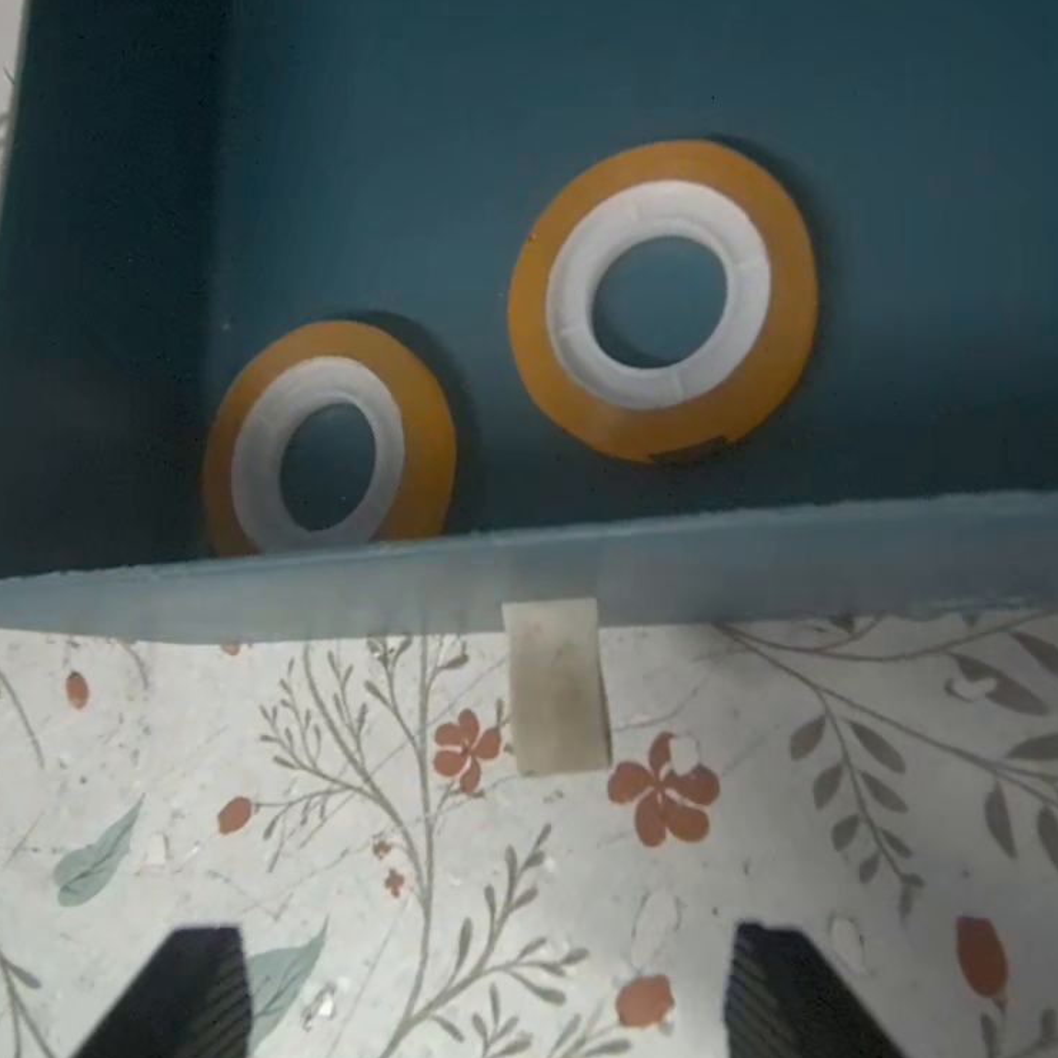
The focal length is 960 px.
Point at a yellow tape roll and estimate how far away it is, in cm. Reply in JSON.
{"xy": [688, 190], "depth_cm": 17.4}
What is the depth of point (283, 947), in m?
0.18
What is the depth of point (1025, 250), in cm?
15.8
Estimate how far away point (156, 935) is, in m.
0.19
